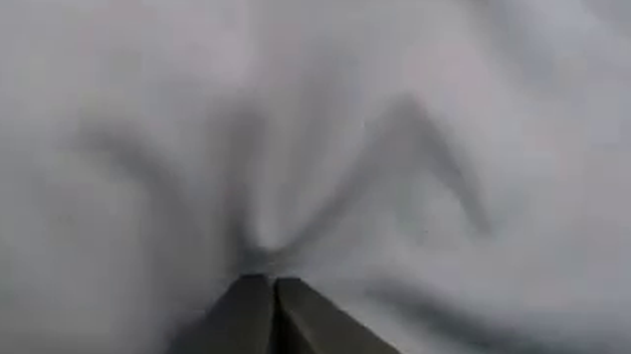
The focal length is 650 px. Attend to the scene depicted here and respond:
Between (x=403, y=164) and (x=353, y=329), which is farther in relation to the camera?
(x=403, y=164)

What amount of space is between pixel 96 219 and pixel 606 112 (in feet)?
0.318

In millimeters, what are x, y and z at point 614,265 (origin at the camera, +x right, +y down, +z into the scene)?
(52, 16, 123)

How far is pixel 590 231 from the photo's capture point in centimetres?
12.4

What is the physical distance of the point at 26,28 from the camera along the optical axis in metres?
0.110

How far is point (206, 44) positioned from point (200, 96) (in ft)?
0.036

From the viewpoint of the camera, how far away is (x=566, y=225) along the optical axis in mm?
123

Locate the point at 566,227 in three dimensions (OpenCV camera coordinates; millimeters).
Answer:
(44, 9, 123)

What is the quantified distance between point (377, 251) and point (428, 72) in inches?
1.37

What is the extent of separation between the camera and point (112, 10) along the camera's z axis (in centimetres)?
11.6

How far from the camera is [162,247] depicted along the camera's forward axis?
0.109 m

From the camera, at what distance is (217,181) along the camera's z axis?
4.47 inches

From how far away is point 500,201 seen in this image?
12.1cm

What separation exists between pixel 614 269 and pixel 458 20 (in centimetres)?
5.3

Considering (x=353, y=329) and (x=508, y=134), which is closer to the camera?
(x=353, y=329)

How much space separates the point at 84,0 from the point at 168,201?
4.1cm

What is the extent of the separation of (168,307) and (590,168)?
0.081 meters

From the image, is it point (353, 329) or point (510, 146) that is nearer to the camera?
point (353, 329)

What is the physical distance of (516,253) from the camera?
0.394 feet

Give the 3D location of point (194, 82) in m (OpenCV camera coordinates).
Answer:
(-0.022, -0.017, 0.115)

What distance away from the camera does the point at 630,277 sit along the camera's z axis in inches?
4.82
